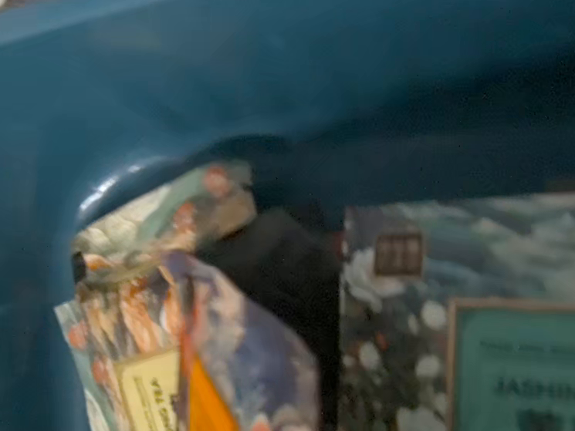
Q: Compare the depth of the surface at (x=46, y=303) and the surface at (x=522, y=244); which is closer to the camera?
A: the surface at (x=522, y=244)
Q: Does the surface at (x=519, y=405) sit beyond the 3.6cm mark from the camera? Answer yes or no.
A: yes
Q: Tell me how far into the scene the surface at (x=285, y=7) sits, measured from the camera. Report lengths in centimetres.
A: 8.7cm
